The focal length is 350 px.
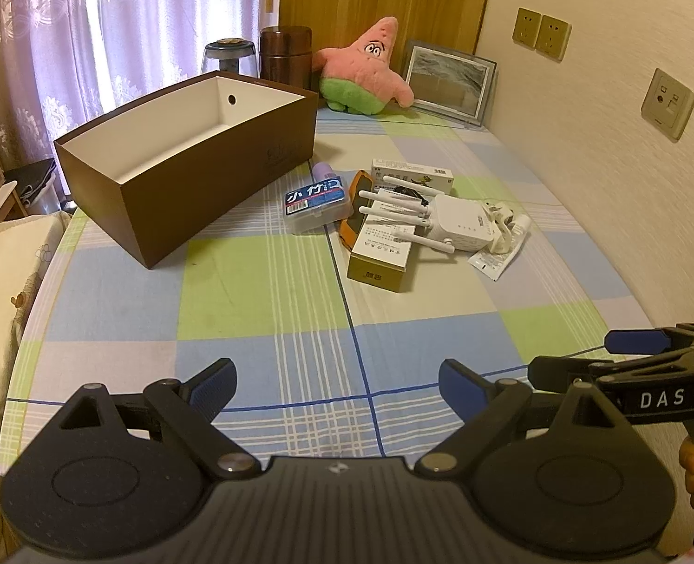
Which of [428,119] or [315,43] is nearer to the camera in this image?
[315,43]

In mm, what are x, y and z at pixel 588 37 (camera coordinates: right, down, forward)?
(439, -435, 386)

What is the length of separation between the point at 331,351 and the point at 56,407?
28.5cm

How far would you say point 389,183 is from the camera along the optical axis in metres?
0.485

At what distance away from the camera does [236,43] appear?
55.0 cm

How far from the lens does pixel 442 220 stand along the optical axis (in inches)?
15.60

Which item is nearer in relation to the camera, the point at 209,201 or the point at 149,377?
the point at 149,377

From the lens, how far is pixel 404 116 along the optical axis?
0.729 meters

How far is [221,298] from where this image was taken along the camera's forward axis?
1.137ft

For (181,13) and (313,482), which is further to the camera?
(181,13)

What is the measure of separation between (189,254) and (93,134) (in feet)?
0.906

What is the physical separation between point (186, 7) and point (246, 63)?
39.25 inches

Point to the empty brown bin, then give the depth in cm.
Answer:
(186, 169), 33.6 cm

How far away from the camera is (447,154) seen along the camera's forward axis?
0.627 metres

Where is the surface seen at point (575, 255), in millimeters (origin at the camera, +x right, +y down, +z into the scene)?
(365, -41, 467)

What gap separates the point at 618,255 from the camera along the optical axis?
1.487 ft

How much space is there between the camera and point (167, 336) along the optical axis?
1.006 ft

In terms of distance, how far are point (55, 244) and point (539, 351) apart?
1.164m
